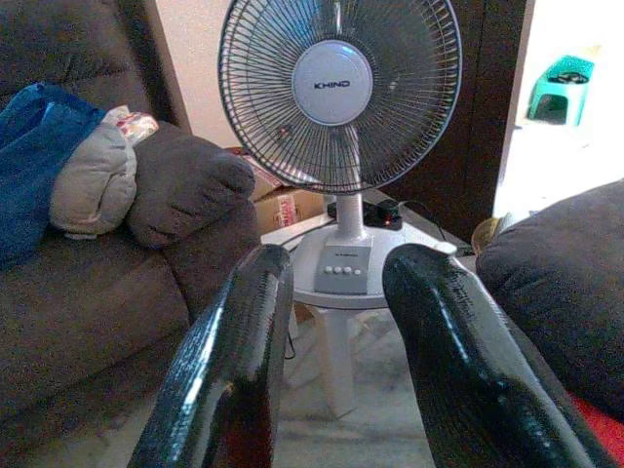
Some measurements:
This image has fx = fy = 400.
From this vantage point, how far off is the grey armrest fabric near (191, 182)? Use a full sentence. In camera coordinates, the grey armrest fabric near (191, 182) has a depth of 80.1 cm.
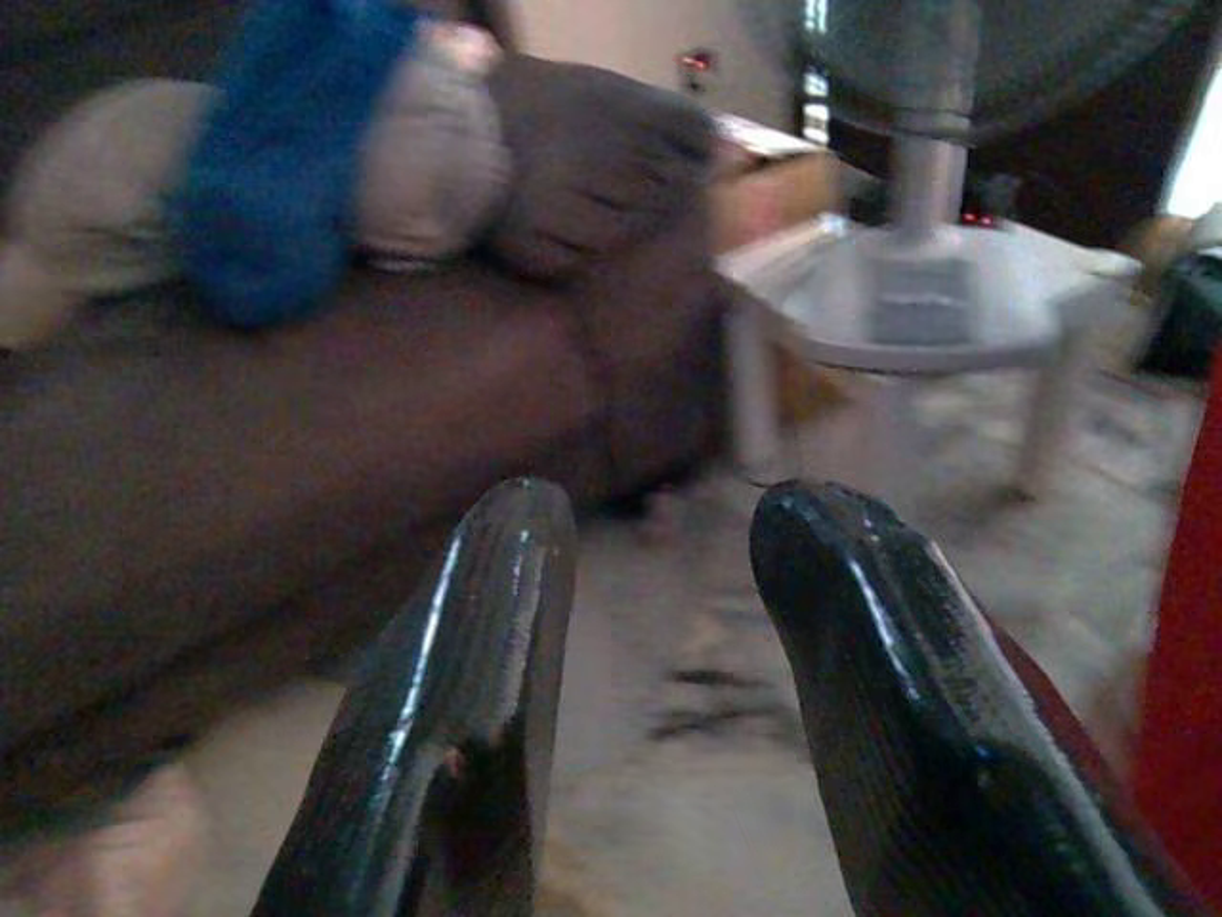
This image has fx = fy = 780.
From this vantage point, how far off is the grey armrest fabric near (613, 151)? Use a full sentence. In camera coordinates, the grey armrest fabric near (613, 151) has a depth of 82.2 cm.
